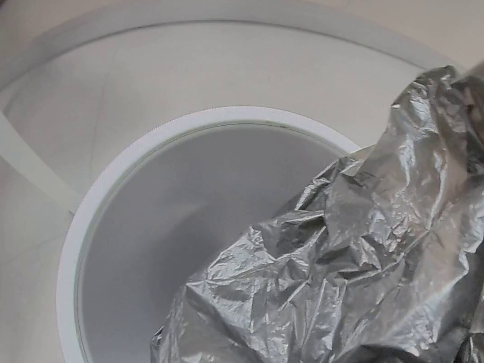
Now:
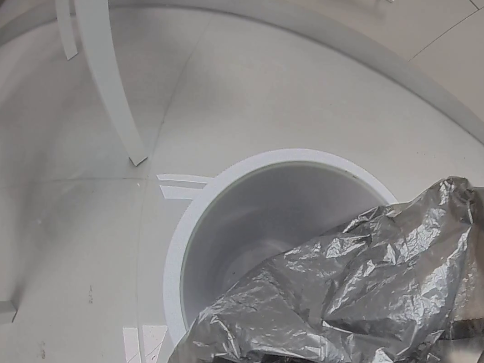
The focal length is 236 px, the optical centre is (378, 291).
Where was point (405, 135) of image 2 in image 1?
[363, 87]
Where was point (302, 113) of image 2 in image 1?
[236, 95]
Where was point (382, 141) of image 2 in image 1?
[338, 100]
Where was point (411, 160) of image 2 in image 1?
[377, 113]
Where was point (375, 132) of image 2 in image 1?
[327, 92]
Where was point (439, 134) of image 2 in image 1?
[401, 79]
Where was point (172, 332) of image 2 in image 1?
out of view
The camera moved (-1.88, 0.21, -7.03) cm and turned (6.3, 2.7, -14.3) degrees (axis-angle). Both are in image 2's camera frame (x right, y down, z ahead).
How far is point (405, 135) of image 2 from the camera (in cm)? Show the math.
Match in image 1: (363, 87)
Lens distortion: too large to triangulate
Estimated depth ≈ 57.4 cm
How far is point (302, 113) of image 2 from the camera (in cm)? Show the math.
Match in image 1: (236, 95)
Lens distortion: too large to triangulate
Estimated depth ≈ 39.4 cm
